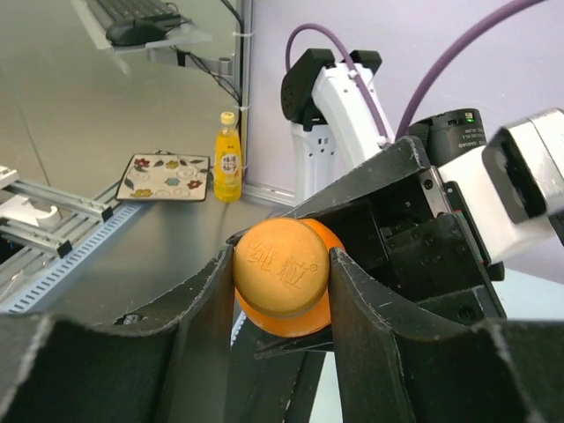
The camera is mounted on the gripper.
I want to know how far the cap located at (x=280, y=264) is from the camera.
12.9 cm

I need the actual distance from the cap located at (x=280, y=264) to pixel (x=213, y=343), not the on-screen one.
4.5 cm

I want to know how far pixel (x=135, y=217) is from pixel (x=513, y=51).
82.3 cm

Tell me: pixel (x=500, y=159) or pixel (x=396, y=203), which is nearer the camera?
pixel (x=500, y=159)

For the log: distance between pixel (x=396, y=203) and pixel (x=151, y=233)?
66.6 cm

